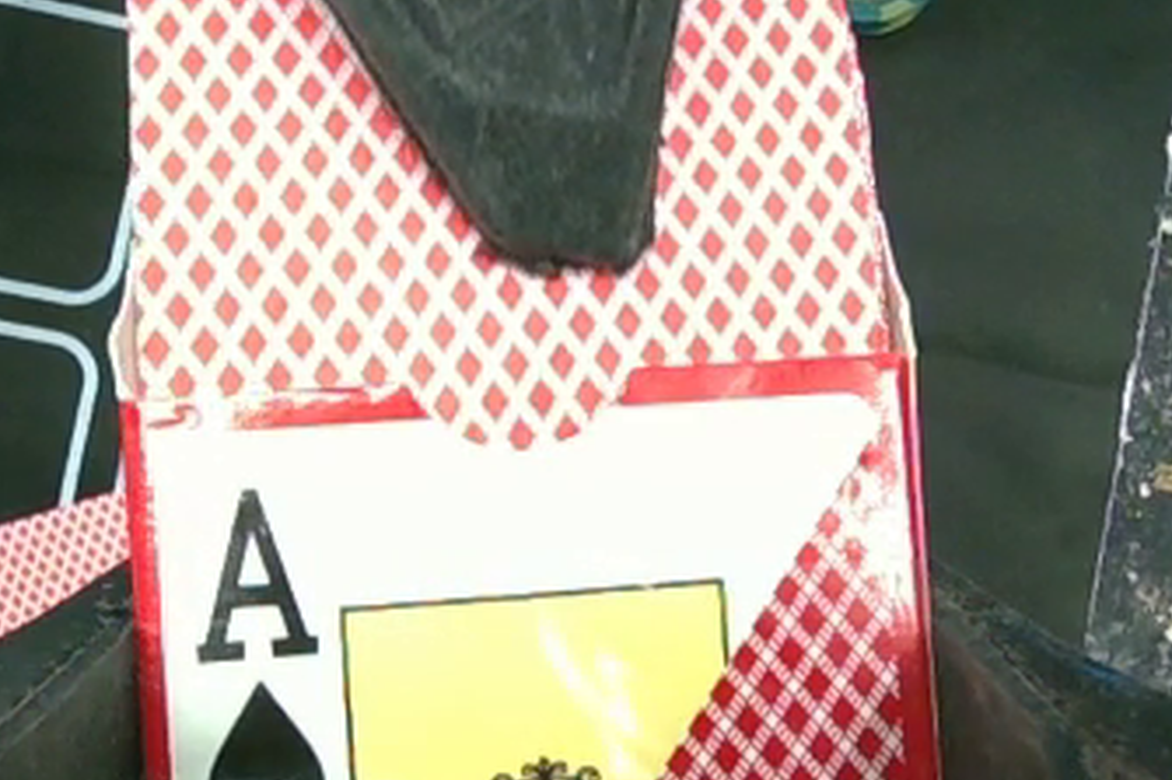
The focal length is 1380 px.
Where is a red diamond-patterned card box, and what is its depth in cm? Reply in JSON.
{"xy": [537, 599], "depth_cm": 10.8}
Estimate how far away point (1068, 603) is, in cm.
34.7
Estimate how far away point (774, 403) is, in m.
0.11
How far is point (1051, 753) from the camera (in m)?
0.09
